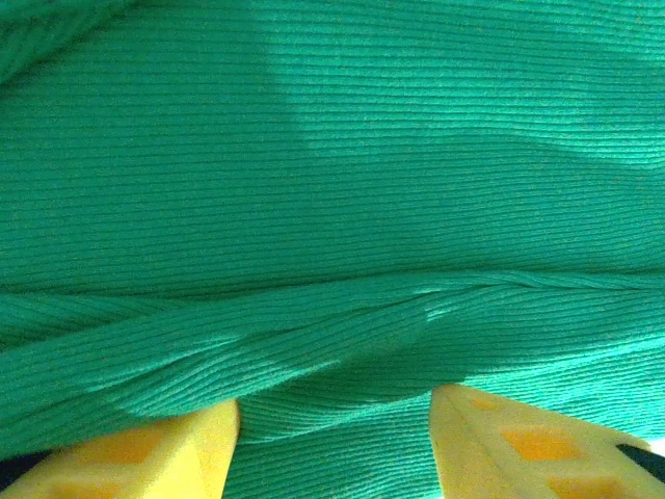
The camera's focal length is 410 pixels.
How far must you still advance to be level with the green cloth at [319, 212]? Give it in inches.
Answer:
Approx. 0.3 inches.
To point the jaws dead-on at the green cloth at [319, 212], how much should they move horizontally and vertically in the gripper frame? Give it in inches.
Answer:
0.1 inches to the left, 1.7 inches up.
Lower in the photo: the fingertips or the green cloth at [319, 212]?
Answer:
The fingertips.
